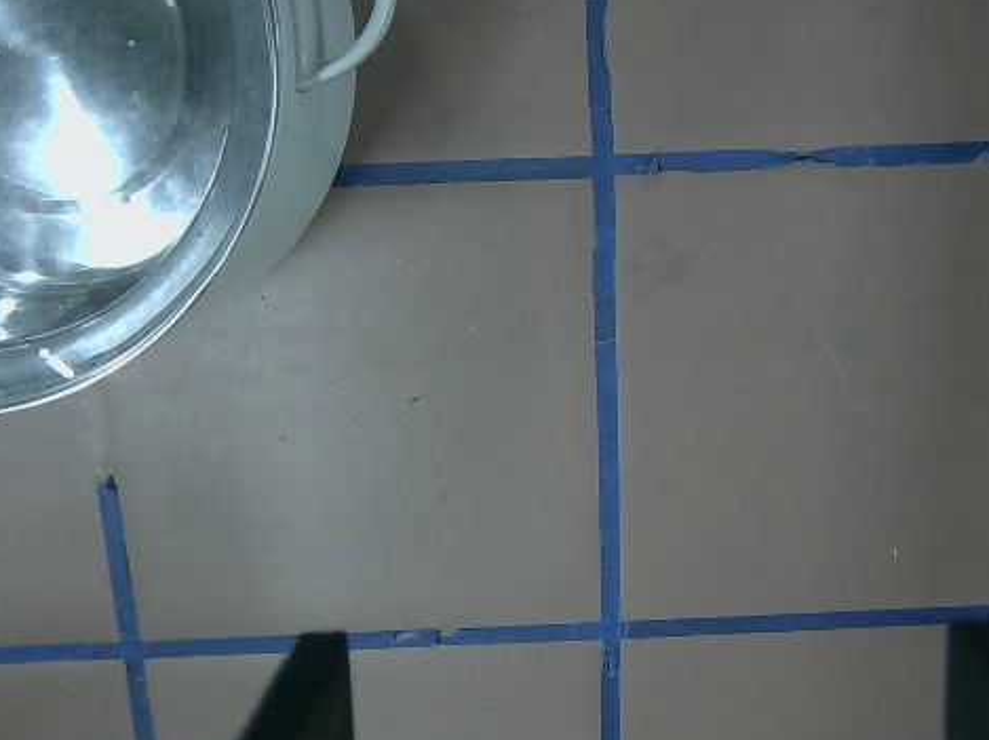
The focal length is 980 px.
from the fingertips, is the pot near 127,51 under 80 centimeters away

Yes

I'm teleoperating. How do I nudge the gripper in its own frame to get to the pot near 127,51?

19.1 centimeters to the left / 12.8 centimeters up / 25.1 centimeters forward

